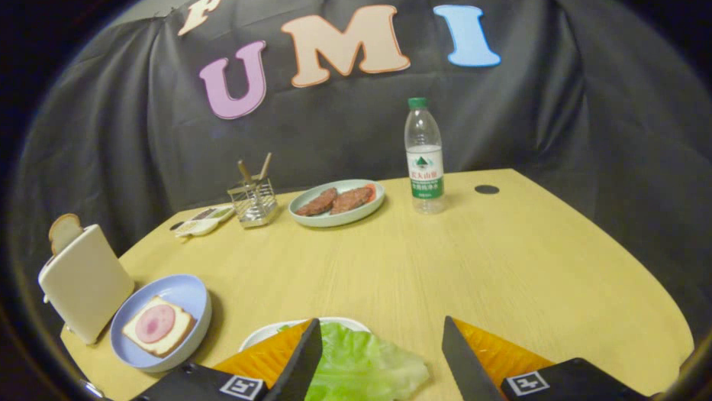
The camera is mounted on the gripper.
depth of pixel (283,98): 736 mm
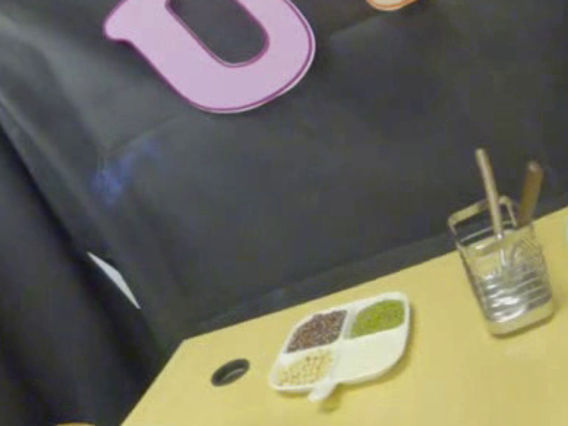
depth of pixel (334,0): 680 mm
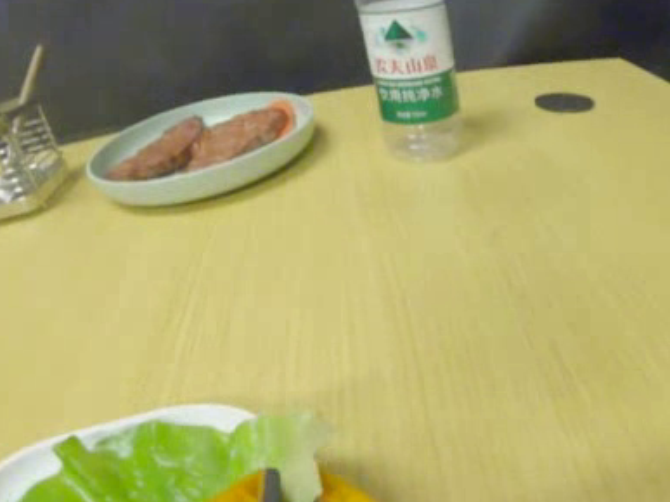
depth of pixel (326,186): 413 mm
